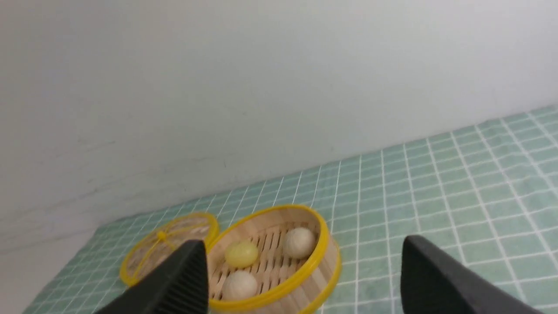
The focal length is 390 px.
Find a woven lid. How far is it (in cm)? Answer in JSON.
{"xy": [196, 226], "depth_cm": 85.4}
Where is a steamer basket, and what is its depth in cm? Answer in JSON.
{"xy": [297, 281], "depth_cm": 52.2}
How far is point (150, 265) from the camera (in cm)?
79.1
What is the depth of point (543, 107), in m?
0.764
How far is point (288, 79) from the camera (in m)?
0.840
